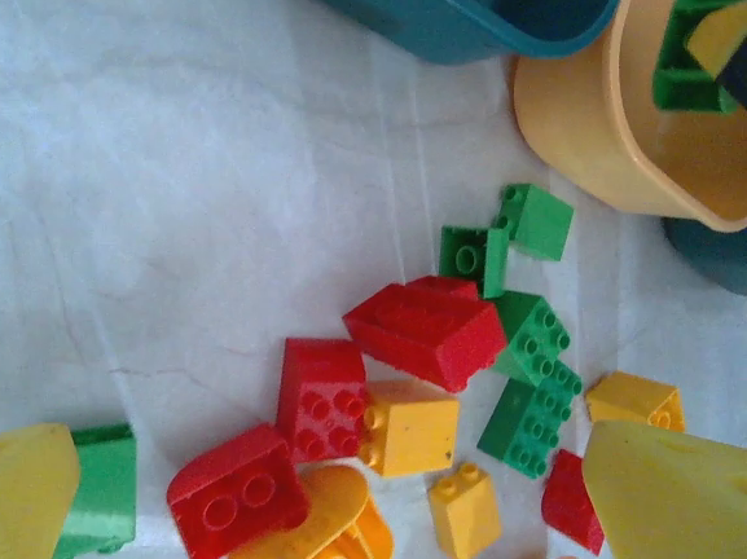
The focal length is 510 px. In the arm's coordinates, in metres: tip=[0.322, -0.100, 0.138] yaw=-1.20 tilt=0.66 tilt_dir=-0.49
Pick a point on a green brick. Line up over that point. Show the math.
Green brick: at (101, 522)
Where the gripper would land: (170, 339)
Gap right in the picture ~ -0.028 m
Gap up in the picture ~ -0.058 m
Picture right, in the arm's axes = (cos(yaw), sin(yaw)) = (cos(-1.20), sin(-1.20)) = (0.362, -0.932)
Picture up, in the arm's axes = (-sin(yaw), cos(yaw)) = (0.932, 0.362)
Move = gap right * picture right + gap up * picture up = -0.028 * (0.362, -0.932) + (-0.058) * (0.932, 0.362) = (-0.064, 0.005) m
Goal = tip + move = (0.322, -0.100) + (-0.064, 0.005) = (0.258, -0.095) m
Length of the move = sqrt((-0.064)**2 + 0.005**2) = 0.064 m
Lined up already (within 0.02 m)? 0.064 >= 0.02, so no
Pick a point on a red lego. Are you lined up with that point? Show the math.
Red lego: at (238, 492)
Where the gripper would land: (170, 339)
Gap right in the picture ~ 0.019 m
Gap up in the picture ~ -0.057 m
Picture right, in the arm's axes = (cos(yaw), sin(yaw)) = (cos(-1.20), sin(-1.20)) = (0.362, -0.932)
Picture up, in the arm's axes = (-sin(yaw), cos(yaw)) = (0.932, 0.362)
Move = gap right * picture right + gap up * picture up = 0.019 * (0.362, -0.932) + (-0.057) * (0.932, 0.362) = (-0.046, -0.038) m
Goal = tip + move = (0.322, -0.100) + (-0.046, -0.038) = (0.276, -0.138) m
Length of the move = sqrt((-0.046)**2 + (-0.038)**2) = 0.060 m
Lined up (within 0.02 m)? 0.060 >= 0.02, so no
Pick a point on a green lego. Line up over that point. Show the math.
Green lego: at (475, 252)
Where the gripper would land: (170, 339)
Gap right in the picture ~ 0.134 m
Gap up in the picture ~ 0.030 m
Picture right, in the arm's axes = (cos(yaw), sin(yaw)) = (cos(-1.20), sin(-1.20)) = (0.362, -0.932)
Picture up, in the arm's axes = (-sin(yaw), cos(yaw)) = (0.932, 0.362)
Move = gap right * picture right + gap up * picture up = 0.134 * (0.362, -0.932) + 0.030 * (0.932, 0.362) = (0.076, -0.114) m
Goal = tip + move = (0.322, -0.100) + (0.076, -0.114) = (0.398, -0.214) m
Length of the move = sqrt(0.076**2 + (-0.114)**2) = 0.137 m
Lined up already (within 0.02 m)? 0.137 >= 0.02, so no
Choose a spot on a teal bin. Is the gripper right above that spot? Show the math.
Teal bin: at (530, 0)
Where the gripper would land: (170, 339)
Gap right in the picture ~ 0.159 m
Gap up in the picture ~ 0.149 m
Picture right, in the arm's axes = (cos(yaw), sin(yaw)) = (cos(-1.20), sin(-1.20)) = (0.362, -0.932)
Picture up, in the arm's axes = (-sin(yaw), cos(yaw)) = (0.932, 0.362)
Move = gap right * picture right + gap up * picture up = 0.159 * (0.362, -0.932) + 0.149 * (0.932, 0.362) = (0.196, -0.094) m
Goal = tip + move = (0.322, -0.100) + (0.196, -0.094) = (0.518, -0.194) m
Length of the move = sqrt(0.196**2 + (-0.094)**2) = 0.217 m
Lined up (within 0.02 m)? 0.217 >= 0.02, so no
